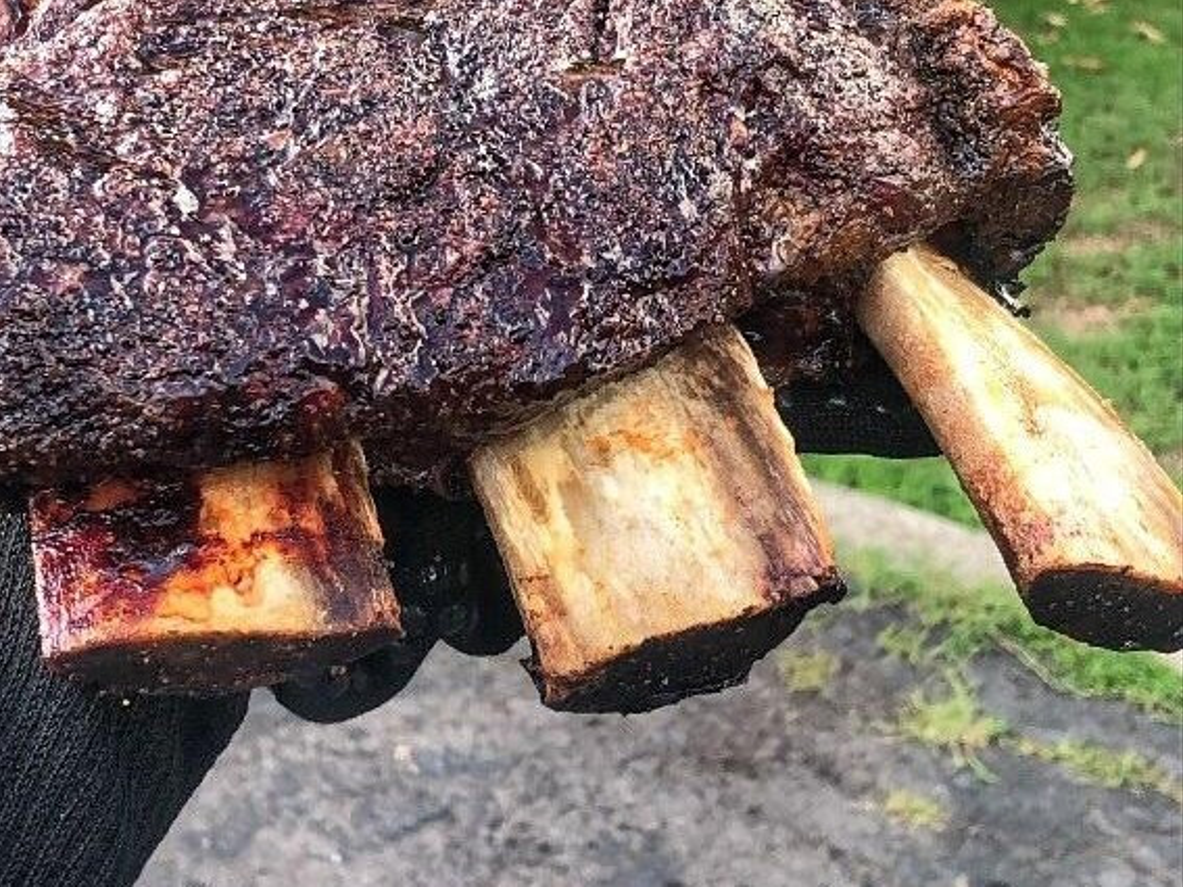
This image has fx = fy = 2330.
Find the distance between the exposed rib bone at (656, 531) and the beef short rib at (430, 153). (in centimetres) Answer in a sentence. The distance separating the exposed rib bone at (656, 531) and the beef short rib at (430, 153) is roughly 7.5 cm.
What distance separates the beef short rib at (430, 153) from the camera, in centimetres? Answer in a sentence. The distance from the camera to the beef short rib at (430, 153) is 40.0 cm.
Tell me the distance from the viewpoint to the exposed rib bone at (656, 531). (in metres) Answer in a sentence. The depth of the exposed rib bone at (656, 531) is 0.392 m.
